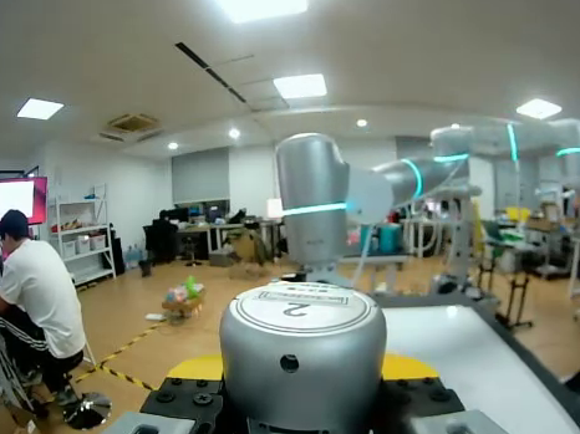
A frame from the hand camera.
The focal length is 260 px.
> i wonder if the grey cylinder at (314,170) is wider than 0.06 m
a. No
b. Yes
b
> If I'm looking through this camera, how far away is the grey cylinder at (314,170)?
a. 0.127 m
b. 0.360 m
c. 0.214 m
b
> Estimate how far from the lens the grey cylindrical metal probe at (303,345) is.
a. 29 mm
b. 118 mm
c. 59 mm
c
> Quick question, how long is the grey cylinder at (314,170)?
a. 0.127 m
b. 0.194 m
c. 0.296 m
b
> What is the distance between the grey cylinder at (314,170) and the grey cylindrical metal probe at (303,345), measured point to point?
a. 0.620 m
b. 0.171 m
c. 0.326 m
c
